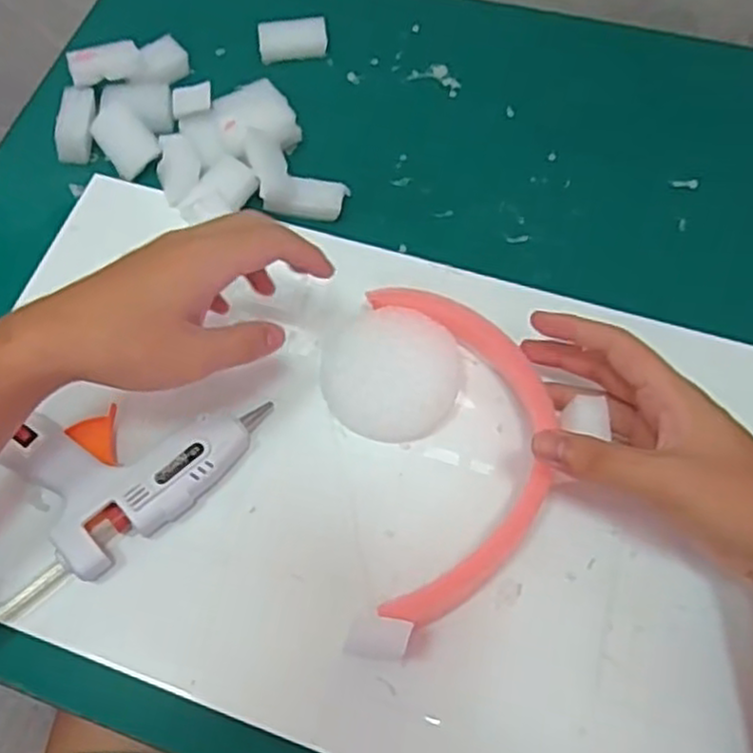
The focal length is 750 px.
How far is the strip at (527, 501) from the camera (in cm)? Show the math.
Opposite edges: (409, 289), (420, 628)
Physical size ≈ 18.7 cm
Size in pixels = sqrt((420 - 409)^2 + (628 - 289)^2) = 339 px
Depth = focal length * physical size / size in pixels = 750 * 18.7 / 339 = 41.4 cm
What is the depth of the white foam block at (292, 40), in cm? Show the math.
Opposite edges: (258, 45), (328, 37)
Physical size ≈ 5.5 cm
Size in pixels = sqrt((328 - 258)^2 + (45 - 37)^2) = 70 px
Depth = focal length * physical size / size in pixels = 750 * 5.5 / 70 = 58.9 cm
